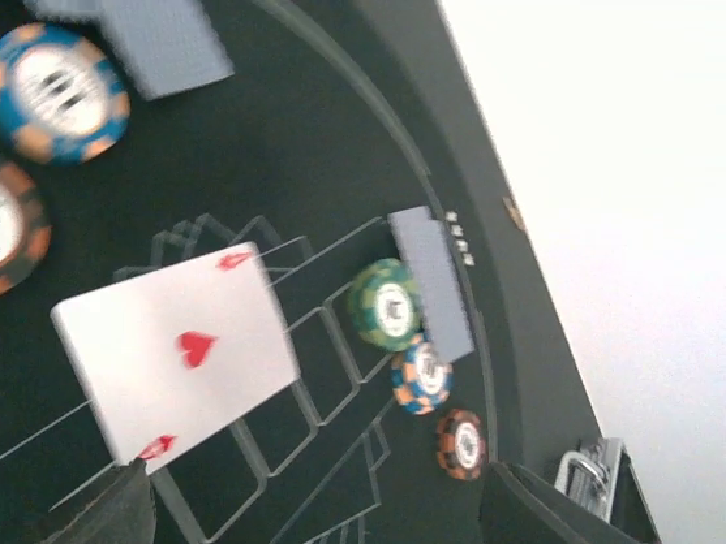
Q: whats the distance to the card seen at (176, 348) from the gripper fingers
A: About 98 mm
